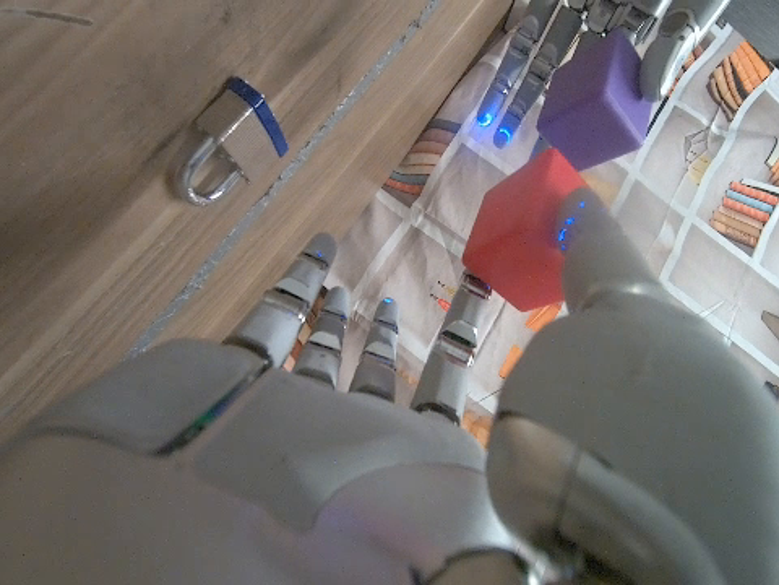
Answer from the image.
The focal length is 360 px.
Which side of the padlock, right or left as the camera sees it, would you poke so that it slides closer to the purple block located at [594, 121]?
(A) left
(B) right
(A) left

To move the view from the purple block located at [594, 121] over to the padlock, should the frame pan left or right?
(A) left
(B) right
(A) left

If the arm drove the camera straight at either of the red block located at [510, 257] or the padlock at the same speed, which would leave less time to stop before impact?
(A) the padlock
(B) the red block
(B) the red block

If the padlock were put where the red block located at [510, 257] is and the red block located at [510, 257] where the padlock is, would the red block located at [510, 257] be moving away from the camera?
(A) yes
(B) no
(A) yes

